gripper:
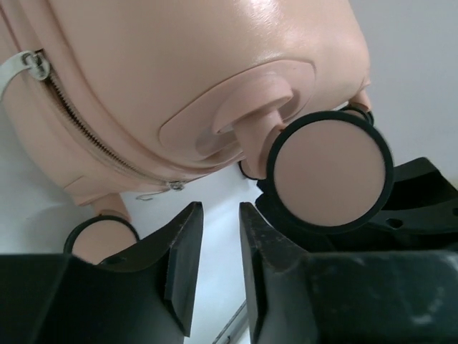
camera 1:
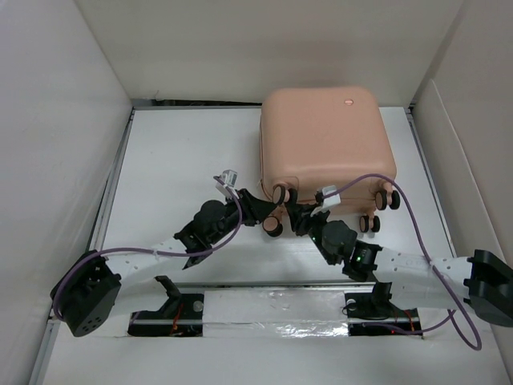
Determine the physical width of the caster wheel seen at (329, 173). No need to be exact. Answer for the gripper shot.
5 cm.
